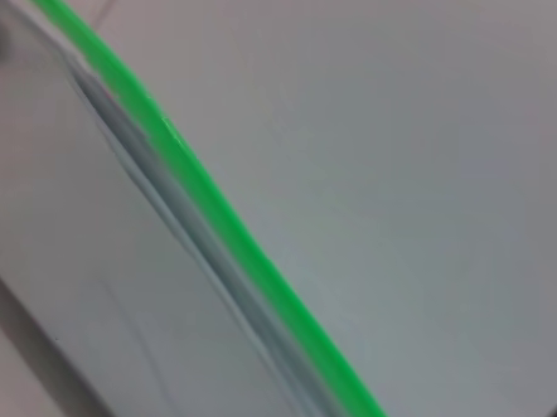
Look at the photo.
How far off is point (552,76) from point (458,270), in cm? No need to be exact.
10 cm.
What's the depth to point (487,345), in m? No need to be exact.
0.35 m.
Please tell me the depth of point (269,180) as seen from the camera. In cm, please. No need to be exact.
44 cm.
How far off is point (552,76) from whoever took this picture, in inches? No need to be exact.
14 in.
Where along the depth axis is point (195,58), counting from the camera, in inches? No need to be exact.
19 in.
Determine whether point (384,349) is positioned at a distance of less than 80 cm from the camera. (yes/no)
Yes.
